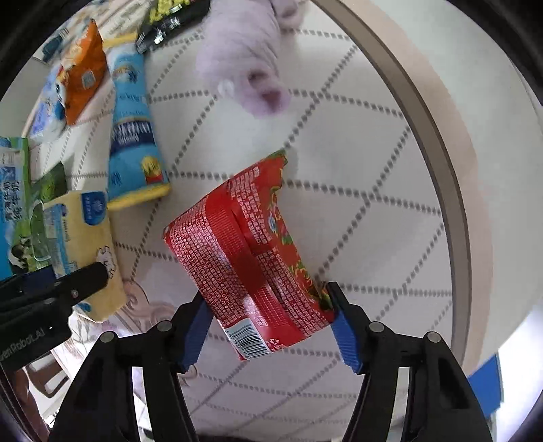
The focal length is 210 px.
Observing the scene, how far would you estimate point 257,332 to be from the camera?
0.10 m

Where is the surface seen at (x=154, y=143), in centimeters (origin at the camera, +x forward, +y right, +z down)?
(10.3, -6.8, -5.1)

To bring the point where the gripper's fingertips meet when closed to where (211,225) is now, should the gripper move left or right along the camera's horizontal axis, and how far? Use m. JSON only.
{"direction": "left", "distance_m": 0.025}

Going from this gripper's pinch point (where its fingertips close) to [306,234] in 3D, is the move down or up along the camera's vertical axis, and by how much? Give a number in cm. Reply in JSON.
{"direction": "up", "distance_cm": 3.5}

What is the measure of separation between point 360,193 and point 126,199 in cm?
12.3

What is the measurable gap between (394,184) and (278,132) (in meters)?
0.06

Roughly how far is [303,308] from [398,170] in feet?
0.27

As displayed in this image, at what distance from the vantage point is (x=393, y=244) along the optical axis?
0.319 ft

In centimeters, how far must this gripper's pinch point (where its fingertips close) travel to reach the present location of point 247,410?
12.2

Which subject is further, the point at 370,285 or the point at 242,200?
the point at 370,285

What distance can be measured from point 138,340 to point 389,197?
13.4 cm

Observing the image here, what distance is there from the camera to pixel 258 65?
78mm

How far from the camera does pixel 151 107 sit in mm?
100

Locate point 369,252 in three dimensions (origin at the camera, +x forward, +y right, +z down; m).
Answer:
(0.100, 0.052, 0.011)

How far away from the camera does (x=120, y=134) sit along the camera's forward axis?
0.305ft

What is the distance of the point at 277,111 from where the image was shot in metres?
0.09

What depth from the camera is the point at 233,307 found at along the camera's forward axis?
9.4 cm

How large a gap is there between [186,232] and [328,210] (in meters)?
0.07

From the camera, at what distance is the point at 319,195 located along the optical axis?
3.83 inches

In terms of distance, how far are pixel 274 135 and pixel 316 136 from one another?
2.1 cm

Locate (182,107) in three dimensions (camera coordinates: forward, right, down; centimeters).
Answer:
(9.8, -5.0, -7.1)

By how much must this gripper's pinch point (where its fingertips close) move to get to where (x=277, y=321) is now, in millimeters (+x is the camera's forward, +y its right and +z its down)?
(-37, 3, 6)

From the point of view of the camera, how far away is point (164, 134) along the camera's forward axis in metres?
0.10
